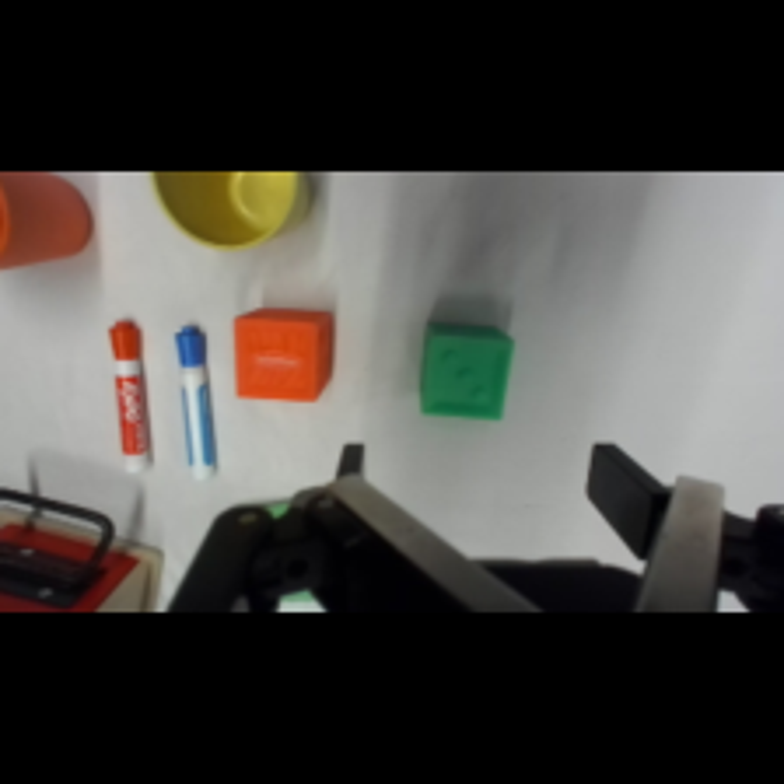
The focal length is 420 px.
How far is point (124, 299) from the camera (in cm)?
32.2
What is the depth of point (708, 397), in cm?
32.5
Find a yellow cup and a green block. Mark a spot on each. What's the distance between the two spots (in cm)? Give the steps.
Yellow cup: pixel (225, 211), depth: about 28.3 cm
Green block: pixel (467, 369), depth: about 27.4 cm
Offset across the image: about 19.2 cm
Depth offset = 28.3 - 27.4 = 0.9 cm
Total distance = sqrt(offset across the image^2 + depth offset^2) = sqrt(19.2^2 + 0.9^2) = 19.2 cm
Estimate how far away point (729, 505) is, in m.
0.35
